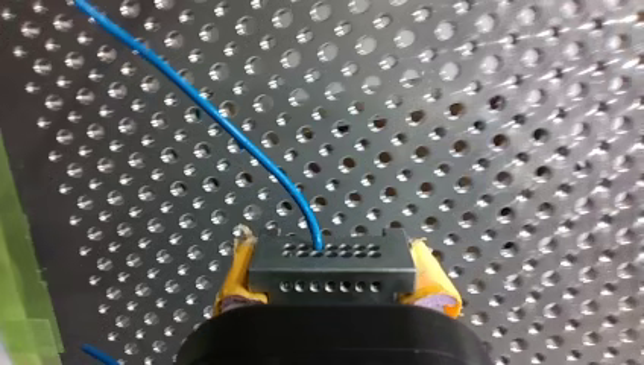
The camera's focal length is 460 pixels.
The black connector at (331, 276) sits 0.108 meters from the camera.
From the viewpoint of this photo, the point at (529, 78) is 0.231 meters away.
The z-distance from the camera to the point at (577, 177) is 0.240 meters.
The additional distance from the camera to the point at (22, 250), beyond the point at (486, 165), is 0.044 meters.
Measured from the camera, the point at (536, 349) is 0.268 meters away.
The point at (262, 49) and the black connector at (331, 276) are 0.167 meters apart.
